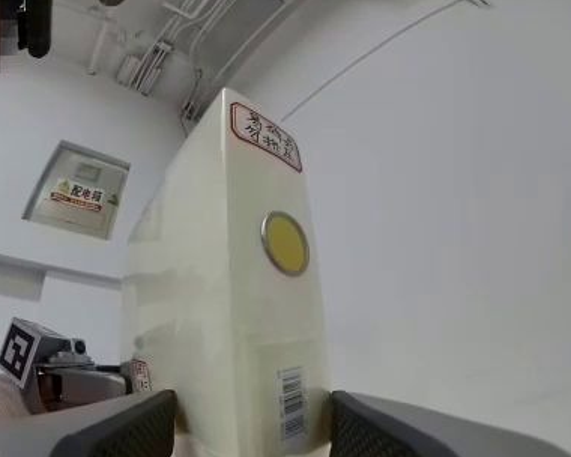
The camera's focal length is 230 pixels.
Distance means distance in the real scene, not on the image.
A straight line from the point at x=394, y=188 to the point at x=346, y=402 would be 60.7 centimeters long.
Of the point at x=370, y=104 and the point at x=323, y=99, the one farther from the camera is the point at x=323, y=99.
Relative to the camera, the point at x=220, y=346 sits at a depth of 7.6 centimeters.
